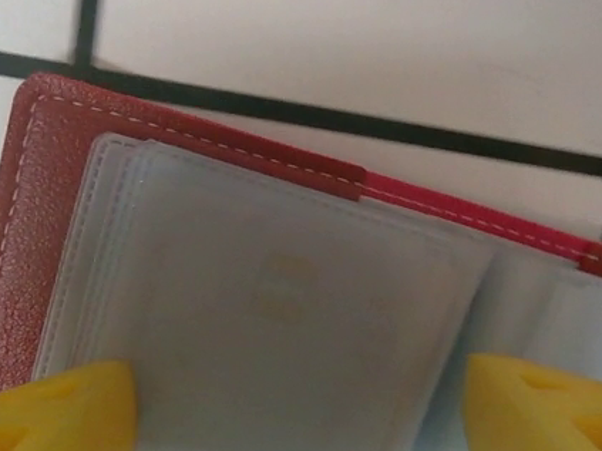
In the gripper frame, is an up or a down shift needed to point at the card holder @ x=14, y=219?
Up.
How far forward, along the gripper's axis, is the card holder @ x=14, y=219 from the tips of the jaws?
About 0.013 m.
